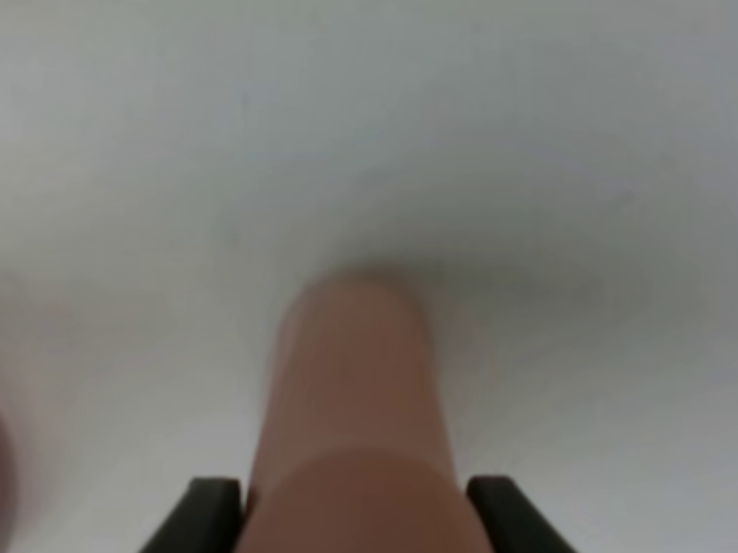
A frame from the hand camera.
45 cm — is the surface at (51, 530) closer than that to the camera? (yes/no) Yes
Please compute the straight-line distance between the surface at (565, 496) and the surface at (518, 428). 1.6 cm
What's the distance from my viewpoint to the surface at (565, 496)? 17.4 cm
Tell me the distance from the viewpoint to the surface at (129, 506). 18.4 cm
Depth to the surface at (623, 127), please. 15.6 cm
